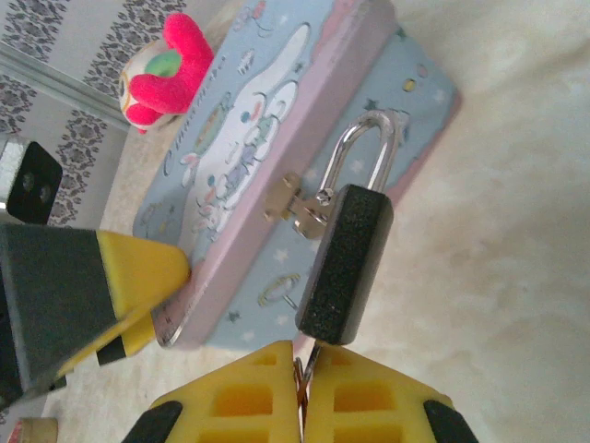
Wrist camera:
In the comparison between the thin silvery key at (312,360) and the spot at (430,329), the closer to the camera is the thin silvery key at (312,360).
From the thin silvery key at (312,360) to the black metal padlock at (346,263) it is 1.0 inches.
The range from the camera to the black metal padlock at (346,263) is 2.7 inches.
